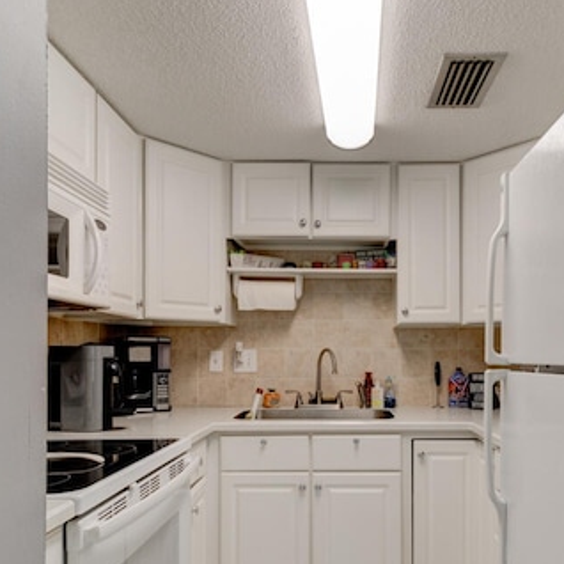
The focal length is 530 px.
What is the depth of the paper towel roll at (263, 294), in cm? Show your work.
Edge pixels: (234, 293), (300, 294)
True size: about 34.0 cm
Size in the image = sqrt((300 - 234)^2 + (294 - 293)^2) = 66 px
Depth = focal length * true size / size in the image = 530 * 34.0 / 66 = 273.0 cm
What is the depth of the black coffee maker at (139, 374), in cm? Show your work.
Edge pixels: (142, 336), (142, 412)
True size: about 36.7 cm
Size in the image = 412 - 336 = 76 px
Depth = focal length * true size / size in the image = 530 * 36.7 / 76 = 255.9 cm
